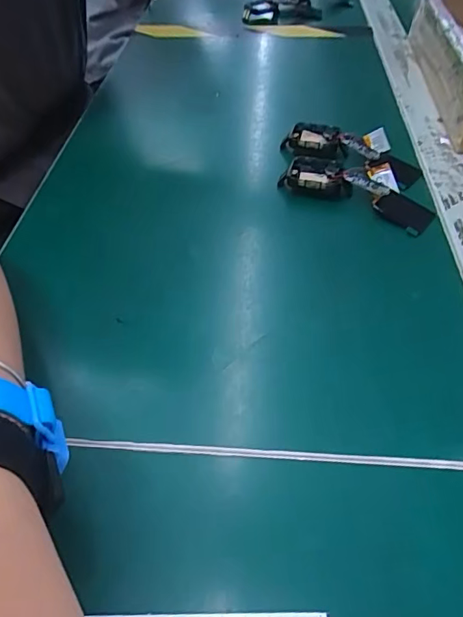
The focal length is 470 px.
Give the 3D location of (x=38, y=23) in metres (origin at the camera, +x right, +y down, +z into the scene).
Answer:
(-0.172, -0.255, 0.422)

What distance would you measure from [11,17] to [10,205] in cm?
19.5

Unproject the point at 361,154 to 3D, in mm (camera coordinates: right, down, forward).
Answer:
(104, -123, 376)

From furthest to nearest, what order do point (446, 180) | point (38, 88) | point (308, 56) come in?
point (308, 56)
point (38, 88)
point (446, 180)

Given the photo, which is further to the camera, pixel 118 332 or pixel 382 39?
pixel 382 39

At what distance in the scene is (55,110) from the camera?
527mm

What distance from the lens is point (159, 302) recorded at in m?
0.494

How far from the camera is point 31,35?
429 millimetres

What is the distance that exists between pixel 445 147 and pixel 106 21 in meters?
0.948

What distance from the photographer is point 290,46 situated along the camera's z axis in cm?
61.8

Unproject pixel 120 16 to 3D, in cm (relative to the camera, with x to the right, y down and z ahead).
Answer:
(-24.2, -63.9, 103.5)

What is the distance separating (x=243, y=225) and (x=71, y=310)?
0.205m

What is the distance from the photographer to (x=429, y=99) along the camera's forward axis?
454 mm

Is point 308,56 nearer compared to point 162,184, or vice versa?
point 162,184

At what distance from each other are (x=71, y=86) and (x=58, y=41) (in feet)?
0.144

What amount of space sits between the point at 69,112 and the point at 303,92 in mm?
374

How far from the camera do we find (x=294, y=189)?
0.355 meters

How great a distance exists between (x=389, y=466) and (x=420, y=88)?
407mm

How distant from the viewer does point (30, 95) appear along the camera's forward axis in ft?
1.646

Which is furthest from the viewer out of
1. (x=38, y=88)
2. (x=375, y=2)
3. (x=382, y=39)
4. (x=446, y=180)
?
(x=375, y=2)

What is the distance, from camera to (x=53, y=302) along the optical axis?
0.496 meters

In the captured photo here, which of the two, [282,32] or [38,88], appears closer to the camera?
[38,88]

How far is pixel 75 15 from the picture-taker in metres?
0.470
